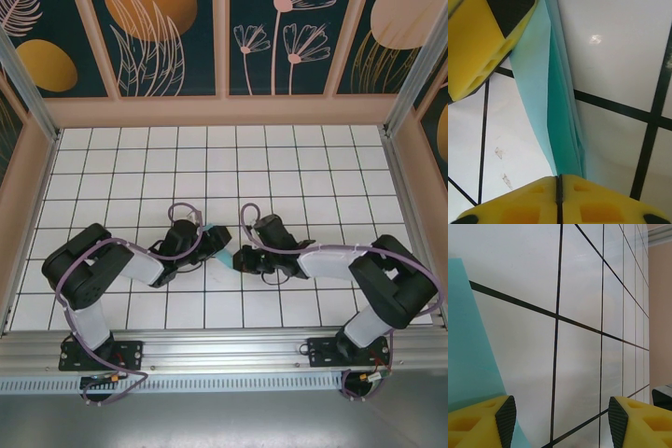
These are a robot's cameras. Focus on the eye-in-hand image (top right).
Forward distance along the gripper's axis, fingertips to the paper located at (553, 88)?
roughly 32 millimeters

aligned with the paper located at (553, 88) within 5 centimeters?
yes

